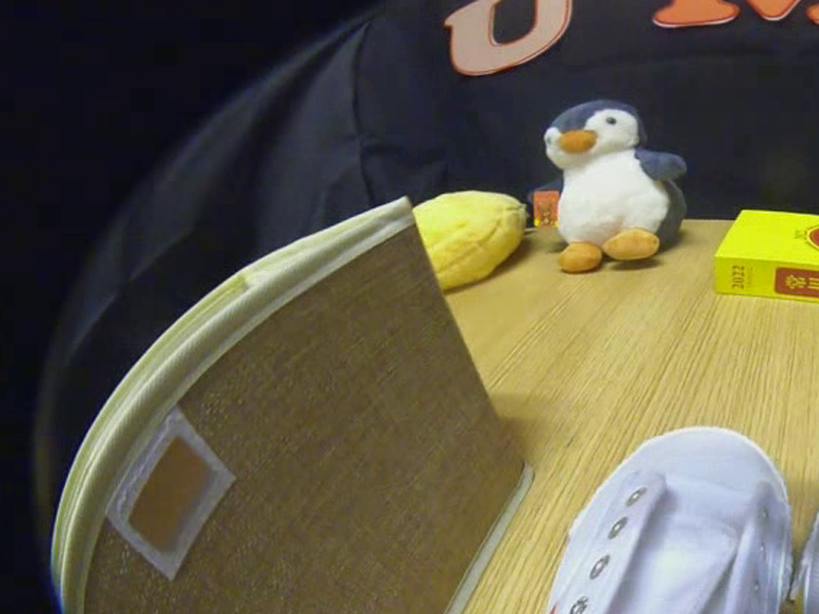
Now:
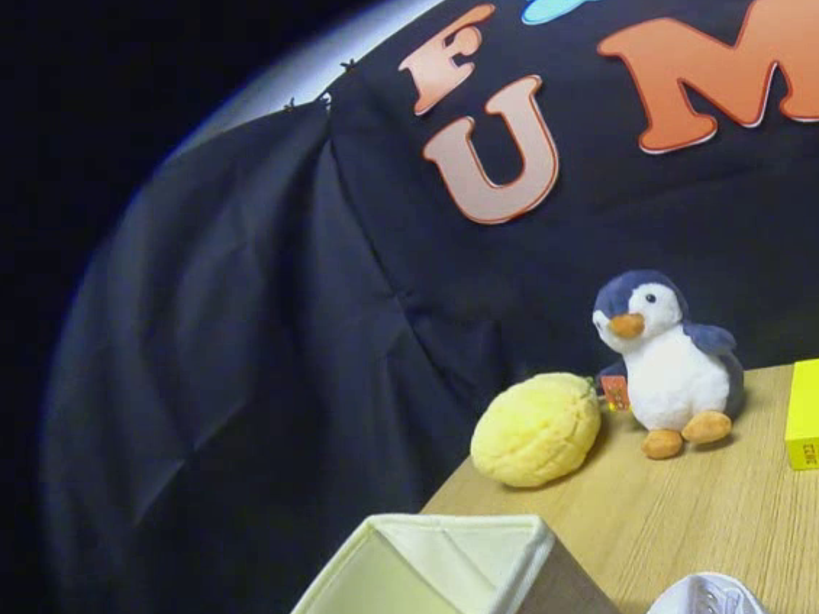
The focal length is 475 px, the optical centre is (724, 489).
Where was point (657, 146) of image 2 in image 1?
[669, 21]
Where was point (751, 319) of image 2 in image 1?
[705, 182]
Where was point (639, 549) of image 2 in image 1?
[525, 343]
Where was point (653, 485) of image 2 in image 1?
[558, 292]
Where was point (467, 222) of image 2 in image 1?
[454, 74]
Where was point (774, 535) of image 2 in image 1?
[679, 346]
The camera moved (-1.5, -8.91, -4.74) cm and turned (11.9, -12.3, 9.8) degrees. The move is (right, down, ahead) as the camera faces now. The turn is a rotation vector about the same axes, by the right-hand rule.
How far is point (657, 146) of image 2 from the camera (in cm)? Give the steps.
In image 1: (669, 21)
Lens distortion: too large to triangulate
Depth ≈ 50.9 cm
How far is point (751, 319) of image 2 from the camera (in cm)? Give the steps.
In image 1: (705, 182)
Lens distortion: too large to triangulate
Depth ≈ 70.3 cm
